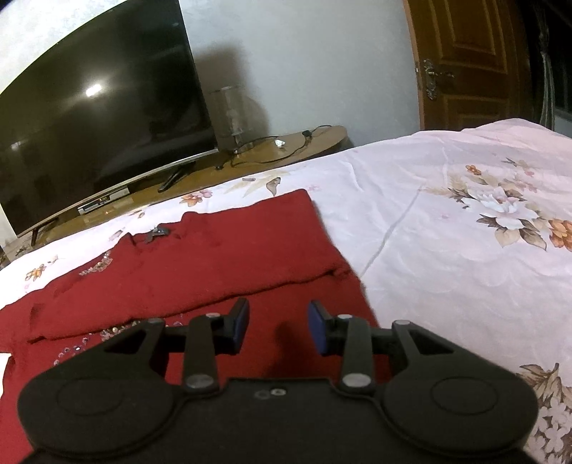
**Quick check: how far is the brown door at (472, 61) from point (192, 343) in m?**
1.54 m

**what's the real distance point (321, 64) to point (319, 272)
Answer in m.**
1.08 m

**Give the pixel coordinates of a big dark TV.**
(93, 118)

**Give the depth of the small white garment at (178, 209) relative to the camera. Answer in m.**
not in this picture

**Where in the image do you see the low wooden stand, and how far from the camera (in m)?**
(286, 150), 0.89 m

